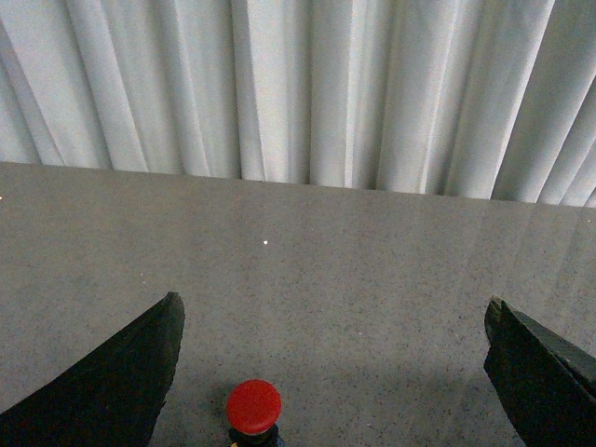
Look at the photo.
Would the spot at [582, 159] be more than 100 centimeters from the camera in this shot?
No.
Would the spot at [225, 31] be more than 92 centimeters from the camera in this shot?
No.
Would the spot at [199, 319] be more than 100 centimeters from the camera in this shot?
No.
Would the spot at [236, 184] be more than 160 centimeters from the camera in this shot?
No.
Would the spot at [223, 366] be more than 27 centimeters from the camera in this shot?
Yes.
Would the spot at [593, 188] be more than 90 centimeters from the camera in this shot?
No.
